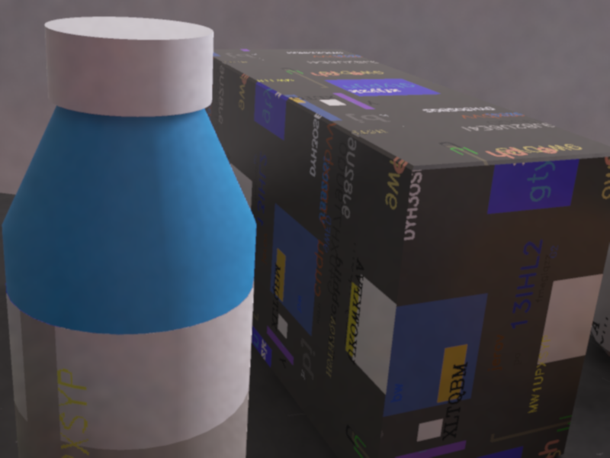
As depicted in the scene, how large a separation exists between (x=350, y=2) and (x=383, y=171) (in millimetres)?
354

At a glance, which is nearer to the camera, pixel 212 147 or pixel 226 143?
pixel 212 147

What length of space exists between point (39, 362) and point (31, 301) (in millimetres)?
12

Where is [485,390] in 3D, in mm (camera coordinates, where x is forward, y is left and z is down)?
(214, -48, 43)

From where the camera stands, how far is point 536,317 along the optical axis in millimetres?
212

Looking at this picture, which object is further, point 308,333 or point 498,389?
point 308,333

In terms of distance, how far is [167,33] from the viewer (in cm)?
14.2

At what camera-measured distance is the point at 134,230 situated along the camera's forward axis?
0.137 metres

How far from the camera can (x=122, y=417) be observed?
0.147m

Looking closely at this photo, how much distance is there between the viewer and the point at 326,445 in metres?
0.236

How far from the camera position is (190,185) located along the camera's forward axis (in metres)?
0.142

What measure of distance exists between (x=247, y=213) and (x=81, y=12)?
1.450 ft

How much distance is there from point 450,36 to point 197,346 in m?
0.413

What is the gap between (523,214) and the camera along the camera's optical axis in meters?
0.197

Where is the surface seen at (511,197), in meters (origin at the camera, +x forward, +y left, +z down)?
(0.194, -0.050, -0.008)

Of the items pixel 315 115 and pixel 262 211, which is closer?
pixel 315 115

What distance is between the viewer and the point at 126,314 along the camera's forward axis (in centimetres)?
13.9
